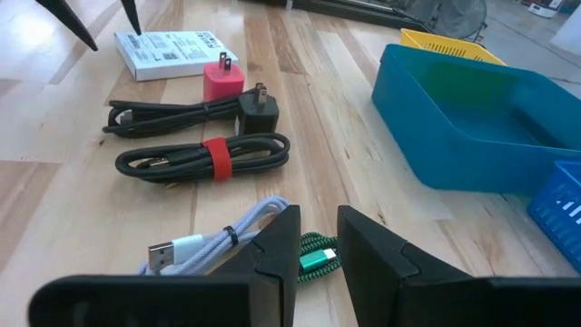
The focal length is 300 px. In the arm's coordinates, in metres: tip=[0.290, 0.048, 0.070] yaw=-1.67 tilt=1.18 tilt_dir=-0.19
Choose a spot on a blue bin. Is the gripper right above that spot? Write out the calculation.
Blue bin: pixel (554, 209)
Where the gripper would land: (271, 310)
Gap right in the picture ≈ 0.242 m
Gap up in the picture ≈ 0.095 m
Picture right, in the arm's axes = (cos(yaw), sin(yaw)) = (cos(-1.67), sin(-1.67)) = (-0.099, -0.995)
Picture up, in the arm's axes = (-sin(yaw), cos(yaw)) = (0.995, -0.099)
Move = gap right × picture right + gap up × picture up = 0.242 × (-0.099, -0.995) + 0.095 × (0.995, -0.099) = (0.071, -0.250) m
Target = tip + move = (0.290, 0.048) + (0.071, -0.250) = (0.361, -0.202) m
Length of the move = √(0.071² + (-0.250)²) = 0.260 m
Lined up (within 0.02 m)? 0.260 ≥ 0.02, so no
